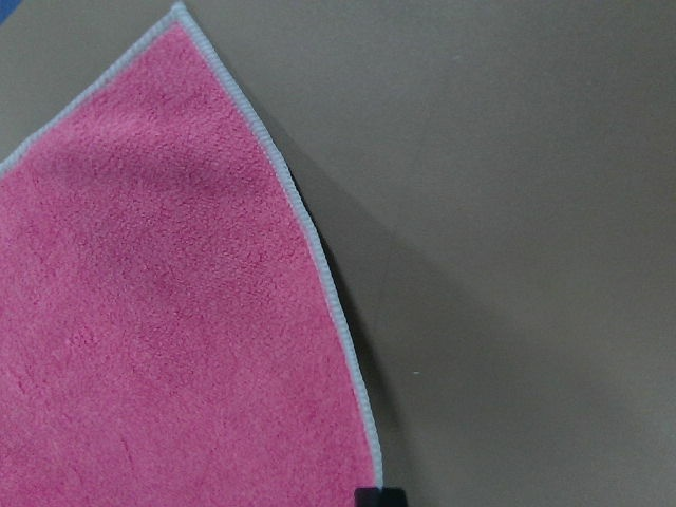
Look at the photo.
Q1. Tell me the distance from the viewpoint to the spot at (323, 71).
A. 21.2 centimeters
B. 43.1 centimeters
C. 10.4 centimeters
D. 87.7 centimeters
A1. A

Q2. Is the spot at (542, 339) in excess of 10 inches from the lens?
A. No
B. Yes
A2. A

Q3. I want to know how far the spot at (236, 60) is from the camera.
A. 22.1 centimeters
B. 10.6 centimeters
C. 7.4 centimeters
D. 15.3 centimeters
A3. A

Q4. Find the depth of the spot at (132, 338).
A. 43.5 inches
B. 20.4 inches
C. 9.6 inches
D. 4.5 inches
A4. C

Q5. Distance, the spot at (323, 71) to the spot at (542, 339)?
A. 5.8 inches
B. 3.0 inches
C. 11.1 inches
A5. A

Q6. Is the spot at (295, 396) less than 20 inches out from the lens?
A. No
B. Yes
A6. B

